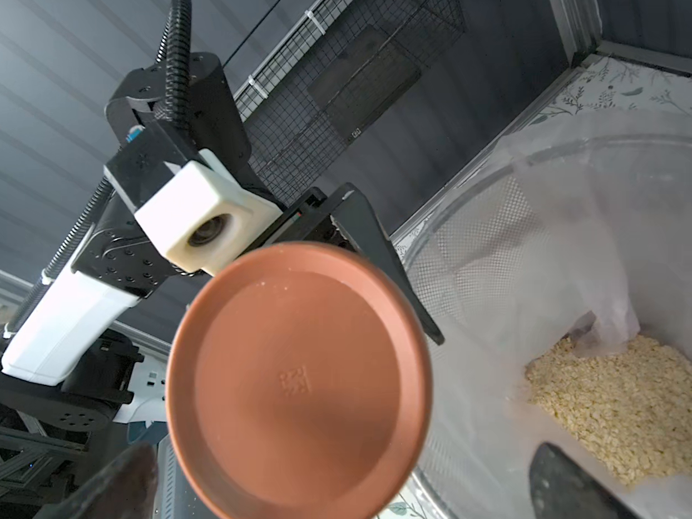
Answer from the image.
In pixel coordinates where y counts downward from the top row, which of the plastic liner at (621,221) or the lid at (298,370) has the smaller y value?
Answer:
the plastic liner
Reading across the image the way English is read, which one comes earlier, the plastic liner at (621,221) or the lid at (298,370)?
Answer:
the lid
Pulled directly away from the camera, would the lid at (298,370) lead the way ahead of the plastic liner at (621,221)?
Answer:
no
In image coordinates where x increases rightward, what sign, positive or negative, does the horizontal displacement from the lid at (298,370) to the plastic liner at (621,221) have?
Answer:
positive
